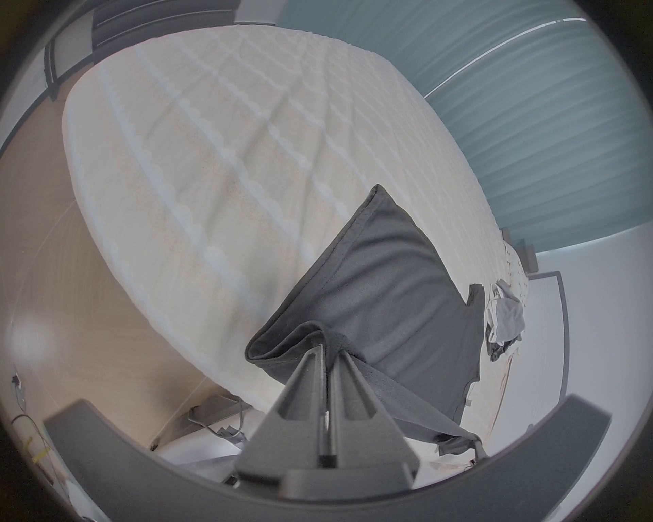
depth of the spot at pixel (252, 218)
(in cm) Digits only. 16.9
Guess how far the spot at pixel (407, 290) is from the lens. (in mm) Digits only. 258
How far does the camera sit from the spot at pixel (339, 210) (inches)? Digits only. 9.0
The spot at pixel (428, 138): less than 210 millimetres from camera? No.
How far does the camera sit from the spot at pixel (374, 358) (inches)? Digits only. 8.1
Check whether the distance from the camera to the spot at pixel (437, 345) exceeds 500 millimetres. No.
